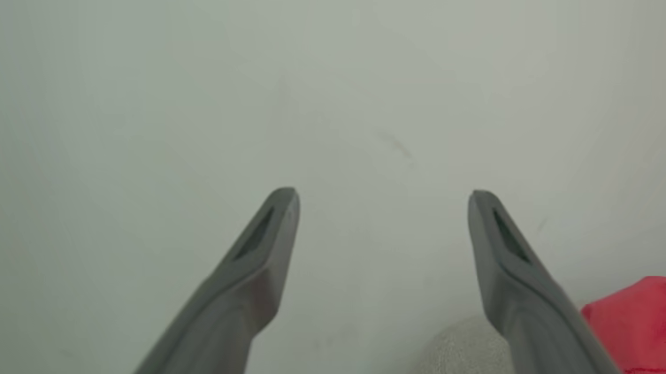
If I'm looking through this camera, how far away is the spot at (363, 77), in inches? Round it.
15
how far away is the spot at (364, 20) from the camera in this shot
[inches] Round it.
14
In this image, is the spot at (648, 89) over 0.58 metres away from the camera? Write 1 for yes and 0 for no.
0
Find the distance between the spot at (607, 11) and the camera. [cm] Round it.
35
